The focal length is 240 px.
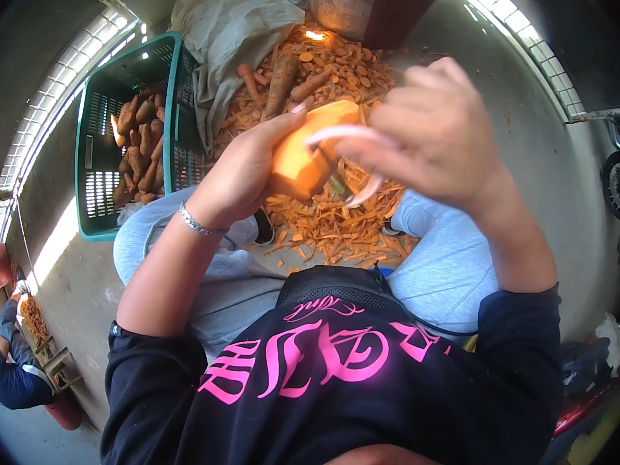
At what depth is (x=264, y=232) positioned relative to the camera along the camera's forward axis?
67.4 cm

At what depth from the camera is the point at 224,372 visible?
187mm

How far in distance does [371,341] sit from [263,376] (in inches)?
4.21

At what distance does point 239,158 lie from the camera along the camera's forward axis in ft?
0.532

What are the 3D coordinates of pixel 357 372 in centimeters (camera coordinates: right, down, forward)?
(4.3, 12.5, 18.4)

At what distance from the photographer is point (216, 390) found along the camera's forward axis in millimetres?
164

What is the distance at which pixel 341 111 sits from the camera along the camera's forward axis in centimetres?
19.9

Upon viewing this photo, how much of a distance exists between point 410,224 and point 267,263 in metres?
0.447

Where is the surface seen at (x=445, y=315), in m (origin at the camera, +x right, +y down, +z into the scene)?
(0.210, 0.127, 0.310)

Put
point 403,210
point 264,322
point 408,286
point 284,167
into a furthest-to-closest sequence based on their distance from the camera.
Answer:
point 403,210, point 408,286, point 264,322, point 284,167

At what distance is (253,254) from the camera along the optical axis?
0.733 meters

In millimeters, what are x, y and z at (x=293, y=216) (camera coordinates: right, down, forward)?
(-46, -46, 683)

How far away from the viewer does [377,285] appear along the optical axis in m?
0.334

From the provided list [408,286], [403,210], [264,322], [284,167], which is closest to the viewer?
[284,167]

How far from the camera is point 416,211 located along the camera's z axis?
525 mm

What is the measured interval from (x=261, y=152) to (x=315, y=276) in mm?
213

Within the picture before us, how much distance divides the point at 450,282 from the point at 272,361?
278mm

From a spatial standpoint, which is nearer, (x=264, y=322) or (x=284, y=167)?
(x=284, y=167)

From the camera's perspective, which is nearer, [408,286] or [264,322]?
[264,322]

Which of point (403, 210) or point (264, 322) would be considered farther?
point (403, 210)

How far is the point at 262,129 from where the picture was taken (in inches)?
6.55

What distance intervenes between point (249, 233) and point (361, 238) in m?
0.344

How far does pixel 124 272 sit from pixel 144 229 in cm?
6.9
